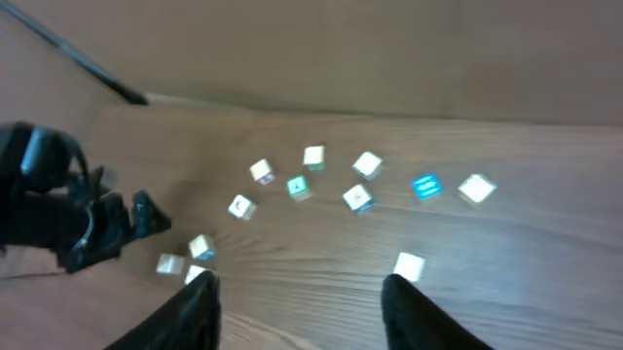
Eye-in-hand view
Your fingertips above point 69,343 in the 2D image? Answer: Yes.
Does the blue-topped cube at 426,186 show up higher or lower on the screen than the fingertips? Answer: The blue-topped cube at 426,186 is higher in the image.
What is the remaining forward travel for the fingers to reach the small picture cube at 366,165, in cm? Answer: 37.9 centimetres.
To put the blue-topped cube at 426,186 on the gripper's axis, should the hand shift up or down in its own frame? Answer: Move down.
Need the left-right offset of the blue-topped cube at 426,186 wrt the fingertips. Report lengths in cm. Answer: I'd say 16.4 centimetres to the right.
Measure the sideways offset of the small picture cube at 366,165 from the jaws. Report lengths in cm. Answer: It comes to 8.7 centimetres to the right.
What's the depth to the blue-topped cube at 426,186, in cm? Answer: The depth is 44.4 centimetres.
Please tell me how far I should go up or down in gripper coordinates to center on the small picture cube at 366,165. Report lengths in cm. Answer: Move the gripper 12.1 centimetres down.
